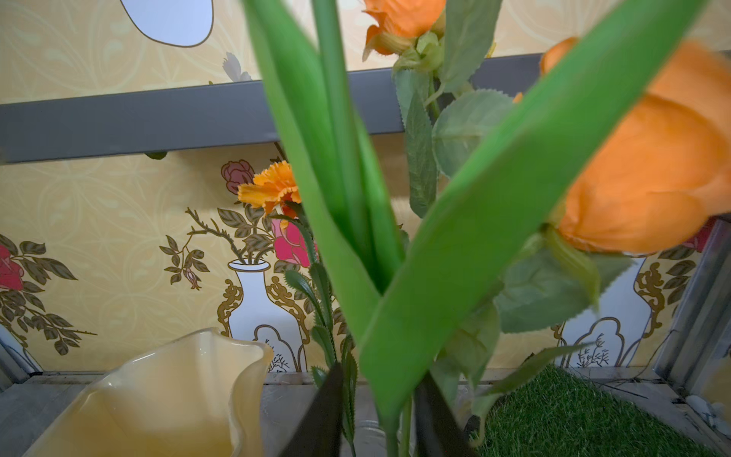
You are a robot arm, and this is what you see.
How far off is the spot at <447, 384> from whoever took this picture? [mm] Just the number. 94
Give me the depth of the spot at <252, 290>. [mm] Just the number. 416
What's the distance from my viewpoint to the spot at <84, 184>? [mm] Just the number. 365
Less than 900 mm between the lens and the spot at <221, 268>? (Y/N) Y
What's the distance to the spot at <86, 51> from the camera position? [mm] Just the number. 302
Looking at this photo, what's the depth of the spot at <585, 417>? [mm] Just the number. 343
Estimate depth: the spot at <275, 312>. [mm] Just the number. 429
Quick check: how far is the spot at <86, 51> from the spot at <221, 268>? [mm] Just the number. 290
